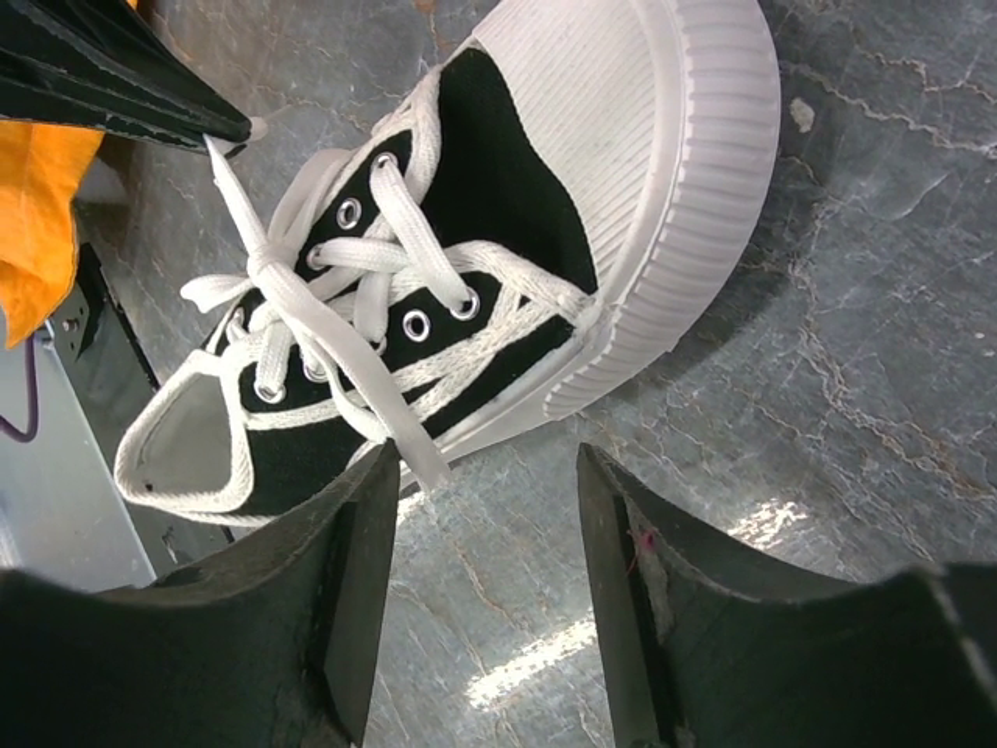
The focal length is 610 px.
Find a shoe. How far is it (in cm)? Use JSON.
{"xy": [458, 279], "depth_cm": 15.2}
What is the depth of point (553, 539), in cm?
21.2
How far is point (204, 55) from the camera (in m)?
0.301
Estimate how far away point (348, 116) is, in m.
0.243
